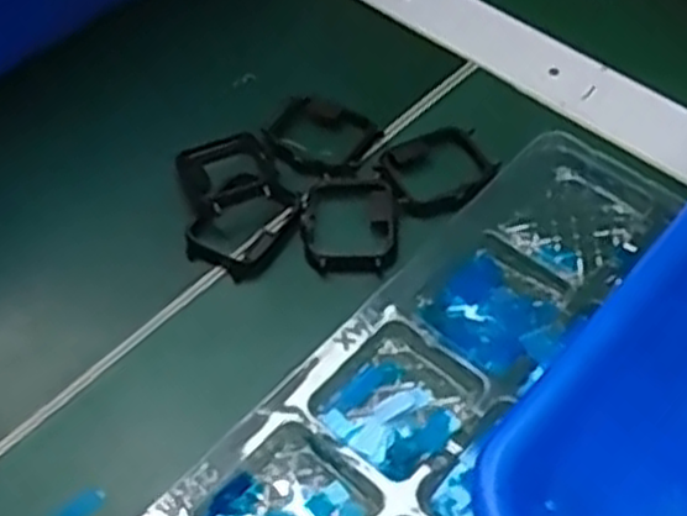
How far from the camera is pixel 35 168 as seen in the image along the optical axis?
17.91 inches

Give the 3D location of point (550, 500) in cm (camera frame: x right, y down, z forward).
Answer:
(5.8, 6.8, 26.2)

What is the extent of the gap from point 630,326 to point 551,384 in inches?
1.46

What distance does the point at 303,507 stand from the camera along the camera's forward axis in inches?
12.01

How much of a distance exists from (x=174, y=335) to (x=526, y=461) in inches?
5.90

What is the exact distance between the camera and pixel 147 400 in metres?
0.335

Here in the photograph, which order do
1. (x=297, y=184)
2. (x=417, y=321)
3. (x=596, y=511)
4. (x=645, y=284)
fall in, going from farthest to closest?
1. (x=297, y=184)
2. (x=417, y=321)
3. (x=645, y=284)
4. (x=596, y=511)

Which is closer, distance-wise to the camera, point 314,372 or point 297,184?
point 314,372

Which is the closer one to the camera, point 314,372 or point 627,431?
point 627,431

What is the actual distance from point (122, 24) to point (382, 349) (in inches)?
8.76

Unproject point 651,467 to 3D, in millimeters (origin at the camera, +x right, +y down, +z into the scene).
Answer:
(92, 62, 277)

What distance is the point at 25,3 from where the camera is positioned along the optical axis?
1.331ft

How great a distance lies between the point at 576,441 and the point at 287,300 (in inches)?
5.07

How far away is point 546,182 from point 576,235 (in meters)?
0.027

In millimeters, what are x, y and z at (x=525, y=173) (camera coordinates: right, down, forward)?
(75, -35, 378)

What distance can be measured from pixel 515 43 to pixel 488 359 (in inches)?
6.83

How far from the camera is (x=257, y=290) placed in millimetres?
362

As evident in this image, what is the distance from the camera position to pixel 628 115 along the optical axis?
16.38 inches

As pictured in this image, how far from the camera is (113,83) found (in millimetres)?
454

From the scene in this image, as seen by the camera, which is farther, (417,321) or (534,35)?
(534,35)

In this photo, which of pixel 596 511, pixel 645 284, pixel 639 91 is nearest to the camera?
pixel 596 511

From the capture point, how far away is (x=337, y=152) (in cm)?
39.6

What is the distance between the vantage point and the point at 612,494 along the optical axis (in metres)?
0.270
